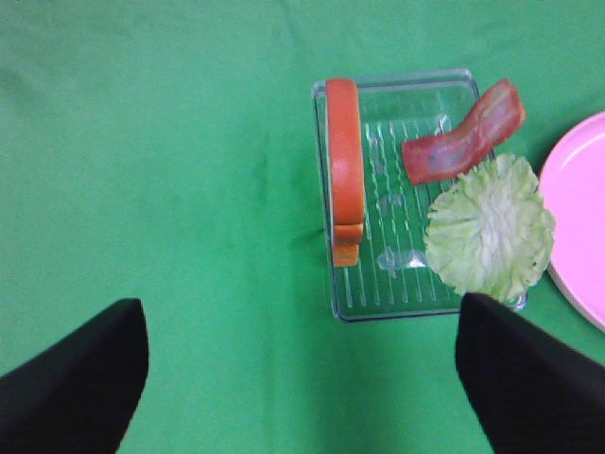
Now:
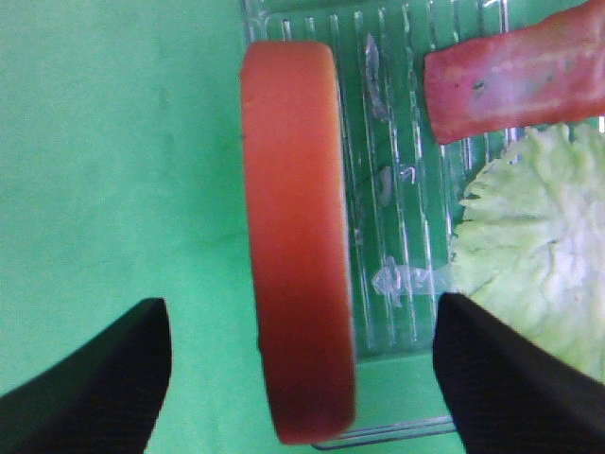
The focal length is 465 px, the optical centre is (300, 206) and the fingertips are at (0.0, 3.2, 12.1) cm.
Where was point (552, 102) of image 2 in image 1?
[468, 159]
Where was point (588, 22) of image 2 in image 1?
[473, 115]
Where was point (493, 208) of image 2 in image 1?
[446, 217]
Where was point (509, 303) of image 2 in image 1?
[464, 274]
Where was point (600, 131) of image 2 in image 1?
[490, 161]
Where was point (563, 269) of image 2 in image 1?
[488, 242]
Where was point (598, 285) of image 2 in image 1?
[504, 238]
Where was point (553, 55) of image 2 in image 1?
[465, 138]
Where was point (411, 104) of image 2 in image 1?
[396, 166]
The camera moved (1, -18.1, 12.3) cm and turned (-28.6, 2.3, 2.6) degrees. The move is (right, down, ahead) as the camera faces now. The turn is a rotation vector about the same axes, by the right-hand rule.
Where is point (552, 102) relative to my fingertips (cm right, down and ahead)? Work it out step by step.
Match in image 1: (468, 159)
Lens distortion: small
Without the rotation = (468, 159) rotated by (28.6, -2.3, -2.6) degrees = (471, -119)
Parallax in y = -119 - 102 = -221 px
Pixels from centre = -119 - 206 = -325 px
Depth = (focal length * move down - pixels from centre * move ahead) / parallax = (465 * (-18.1) - (-325) * 12.3) / (-221) = (-8416.5 - (-3997.5)) / (-221) = -4419 / (-221) = 20.0 cm
Right of the camera ~ 10.7 cm
Down from the camera ~ -4.4 cm
From the fingertips = (right, down, depth) - fingertips = (10.7, -4.4, 20.0) - (0.0, 3.2, 12.1) = (10.7, -7.6, 7.9) cm
Would closing now pinch that exact spot? no
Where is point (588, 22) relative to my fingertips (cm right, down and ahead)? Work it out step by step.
Match in image 1: (473, 115)
Lens distortion: small
Without the rotation = (473, 115) rotated by (28.6, -2.3, -2.6) degrees = (485, -186)
Parallax in y = -186 - 22 = -208 px
Pixels from centre = -186 - 206 = -392 px
Depth = (focal length * move down - pixels from centre * move ahead) / parallax = (465 * (-18.1) - (-392) * 12.3) / (-208) = (-8416.5 - (-4821.6)) / (-208) = -3594.9 / (-208) = 17.3 cm
Right of the camera = (x - centre x) * depth / focal length = (588 - 300) * 17.3 / 465 = 10.7 cm
Down from the camera = (y - centre y) * depth / focal length = (22 - 206) * 17.3 / 465 = -6.8 cm
From the fingertips = (right, down, depth) - fingertips = (10.7, -6.8, 17.3) - (0.0, 3.2, 12.1) = (10.7, -10.0, 5.2) cm
Would closing now pinch that exact spot? no
